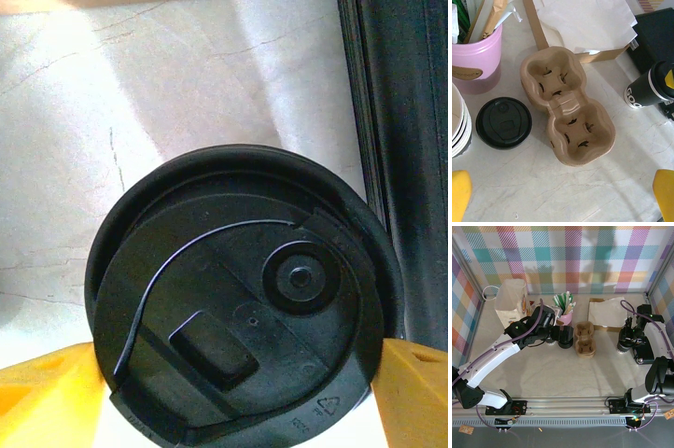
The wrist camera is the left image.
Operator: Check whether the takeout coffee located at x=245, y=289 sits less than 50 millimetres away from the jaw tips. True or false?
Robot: True
